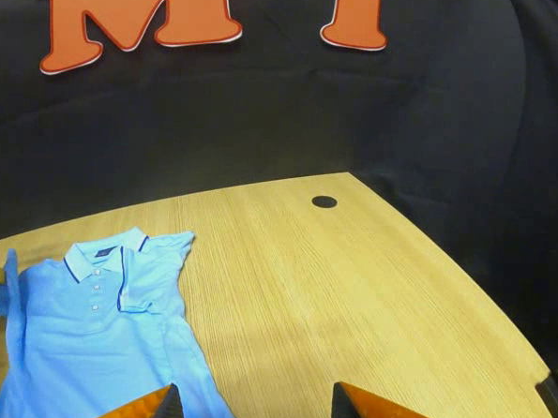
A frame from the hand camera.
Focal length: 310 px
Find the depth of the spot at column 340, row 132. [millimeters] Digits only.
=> 653
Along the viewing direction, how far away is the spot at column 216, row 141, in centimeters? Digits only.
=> 58.8
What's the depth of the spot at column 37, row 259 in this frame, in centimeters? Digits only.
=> 44.9
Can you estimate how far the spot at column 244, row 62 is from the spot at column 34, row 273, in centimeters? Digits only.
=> 57.5
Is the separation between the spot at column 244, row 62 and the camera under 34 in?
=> Yes
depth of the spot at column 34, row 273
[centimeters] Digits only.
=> 40.2
